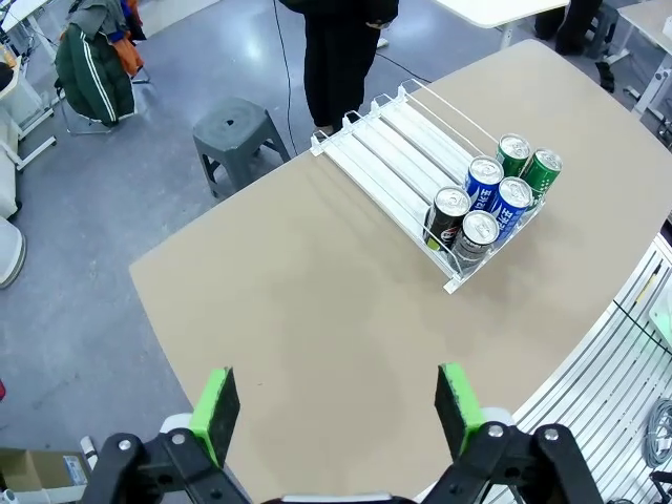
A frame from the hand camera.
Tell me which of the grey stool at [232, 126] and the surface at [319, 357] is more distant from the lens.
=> grey stool at [232, 126]
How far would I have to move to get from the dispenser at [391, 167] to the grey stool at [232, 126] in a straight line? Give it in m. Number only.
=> 0.934
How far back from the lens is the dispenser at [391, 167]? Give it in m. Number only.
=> 0.685
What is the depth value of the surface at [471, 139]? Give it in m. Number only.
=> 0.711
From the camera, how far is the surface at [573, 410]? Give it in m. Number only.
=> 0.599
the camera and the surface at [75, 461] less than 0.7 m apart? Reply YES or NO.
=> NO
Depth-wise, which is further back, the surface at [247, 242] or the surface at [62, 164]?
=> surface at [62, 164]
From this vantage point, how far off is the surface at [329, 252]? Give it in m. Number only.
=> 0.627
